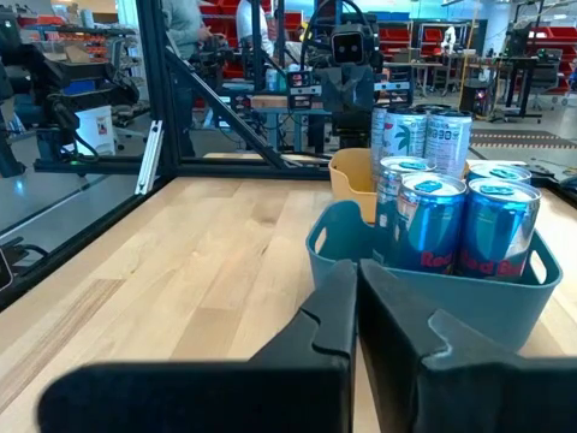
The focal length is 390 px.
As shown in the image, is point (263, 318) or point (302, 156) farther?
point (302, 156)

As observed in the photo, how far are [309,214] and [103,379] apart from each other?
0.572m

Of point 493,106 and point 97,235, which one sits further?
point 493,106

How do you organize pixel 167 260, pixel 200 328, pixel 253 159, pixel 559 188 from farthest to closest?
pixel 253 159
pixel 559 188
pixel 167 260
pixel 200 328

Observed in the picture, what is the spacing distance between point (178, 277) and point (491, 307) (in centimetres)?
32.3

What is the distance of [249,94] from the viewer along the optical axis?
256.8 cm

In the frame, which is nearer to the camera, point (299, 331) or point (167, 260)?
point (299, 331)

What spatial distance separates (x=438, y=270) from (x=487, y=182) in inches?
3.10

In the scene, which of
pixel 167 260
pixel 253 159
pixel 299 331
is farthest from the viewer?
pixel 253 159

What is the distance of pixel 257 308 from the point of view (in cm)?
38.9

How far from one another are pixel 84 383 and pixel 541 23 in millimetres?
5671

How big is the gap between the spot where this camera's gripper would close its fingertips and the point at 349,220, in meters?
0.314

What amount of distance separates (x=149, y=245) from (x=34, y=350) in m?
0.194

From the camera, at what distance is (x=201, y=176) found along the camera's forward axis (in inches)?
31.74

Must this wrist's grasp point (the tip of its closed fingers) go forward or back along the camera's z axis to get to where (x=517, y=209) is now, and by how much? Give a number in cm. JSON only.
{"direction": "forward", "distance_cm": 15.0}

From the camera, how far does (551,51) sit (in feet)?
14.136

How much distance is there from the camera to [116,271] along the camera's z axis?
46.6 centimetres

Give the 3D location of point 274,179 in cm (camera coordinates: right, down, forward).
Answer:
(-2.6, -7.2, 77.1)

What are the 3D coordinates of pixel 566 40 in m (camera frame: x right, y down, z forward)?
(3.248, -2.060, 4.254)

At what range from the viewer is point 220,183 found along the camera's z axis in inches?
29.71

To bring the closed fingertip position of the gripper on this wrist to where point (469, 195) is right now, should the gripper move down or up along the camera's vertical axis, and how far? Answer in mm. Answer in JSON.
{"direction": "up", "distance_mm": 34}

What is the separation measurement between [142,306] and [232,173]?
1.421 ft

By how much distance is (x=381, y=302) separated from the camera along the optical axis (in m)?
0.080

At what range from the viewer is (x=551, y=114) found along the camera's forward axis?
4.707 meters

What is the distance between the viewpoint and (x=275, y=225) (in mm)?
571

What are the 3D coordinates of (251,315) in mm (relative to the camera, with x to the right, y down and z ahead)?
(-35, 95, 380)

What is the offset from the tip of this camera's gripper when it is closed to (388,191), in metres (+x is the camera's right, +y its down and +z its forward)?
(0.068, -0.039, 0.224)
